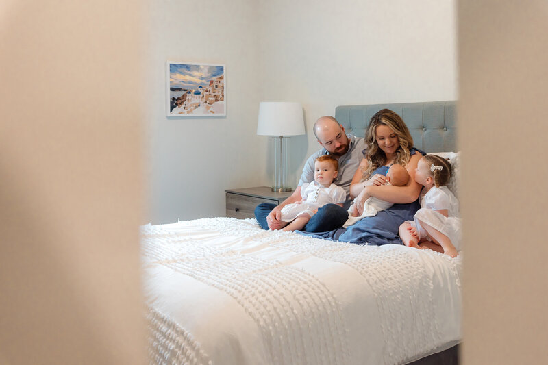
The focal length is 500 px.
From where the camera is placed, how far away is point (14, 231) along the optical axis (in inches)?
16.5

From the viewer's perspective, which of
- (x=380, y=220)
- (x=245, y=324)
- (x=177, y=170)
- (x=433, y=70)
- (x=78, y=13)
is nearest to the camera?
(x=78, y=13)

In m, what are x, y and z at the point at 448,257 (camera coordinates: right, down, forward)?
(0.63, 0.27, 1.82)

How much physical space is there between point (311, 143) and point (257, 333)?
106 inches

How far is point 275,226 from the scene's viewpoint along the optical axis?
7.96 ft

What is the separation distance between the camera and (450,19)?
2793mm

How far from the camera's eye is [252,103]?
13.8ft

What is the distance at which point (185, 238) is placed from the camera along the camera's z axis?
212 centimetres

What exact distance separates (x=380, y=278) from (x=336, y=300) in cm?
21

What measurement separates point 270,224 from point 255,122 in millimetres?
1948

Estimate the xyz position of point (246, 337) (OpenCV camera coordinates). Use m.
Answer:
(-0.07, 0.38, 1.23)

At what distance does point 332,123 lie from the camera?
8.82ft

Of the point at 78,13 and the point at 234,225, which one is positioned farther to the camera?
the point at 234,225

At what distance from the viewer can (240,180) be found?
4211 mm

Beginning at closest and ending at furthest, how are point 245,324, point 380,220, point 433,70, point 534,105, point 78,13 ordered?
point 534,105 < point 78,13 < point 245,324 < point 380,220 < point 433,70

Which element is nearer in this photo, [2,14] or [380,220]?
[2,14]

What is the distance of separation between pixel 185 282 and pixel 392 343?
0.65 meters

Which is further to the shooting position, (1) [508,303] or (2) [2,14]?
(2) [2,14]

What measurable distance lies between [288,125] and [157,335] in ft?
8.28

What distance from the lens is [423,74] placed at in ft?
9.67

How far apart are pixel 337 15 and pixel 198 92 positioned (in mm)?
1192

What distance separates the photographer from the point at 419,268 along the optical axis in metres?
1.69

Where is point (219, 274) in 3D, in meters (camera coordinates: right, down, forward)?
(-0.17, 0.28, 1.54)
